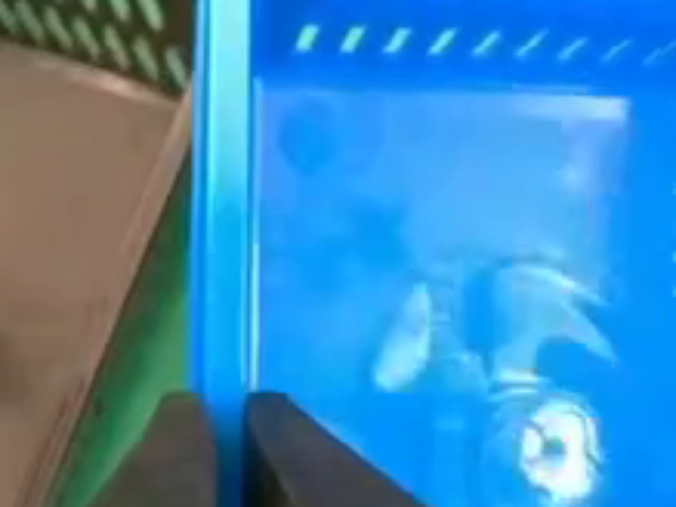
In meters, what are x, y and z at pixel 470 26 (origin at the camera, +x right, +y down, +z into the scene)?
(0.019, -0.035, 0.164)

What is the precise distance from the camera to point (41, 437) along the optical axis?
8.44 inches

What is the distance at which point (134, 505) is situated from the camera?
75mm

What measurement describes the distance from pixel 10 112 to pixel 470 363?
0.383 feet

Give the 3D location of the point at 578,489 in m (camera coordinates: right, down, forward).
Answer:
(0.040, 0.041, 0.186)

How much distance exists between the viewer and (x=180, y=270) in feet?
0.701

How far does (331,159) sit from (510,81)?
35mm

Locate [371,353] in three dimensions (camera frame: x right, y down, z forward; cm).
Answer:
(0.5, 1.7, 17.6)

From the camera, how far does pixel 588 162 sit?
18.9 cm

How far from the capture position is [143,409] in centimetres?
21.2

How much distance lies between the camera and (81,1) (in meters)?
0.188

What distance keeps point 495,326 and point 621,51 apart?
4.9cm

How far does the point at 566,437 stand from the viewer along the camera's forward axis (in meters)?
0.186

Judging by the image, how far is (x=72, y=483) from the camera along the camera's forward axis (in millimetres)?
211

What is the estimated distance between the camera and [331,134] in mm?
176
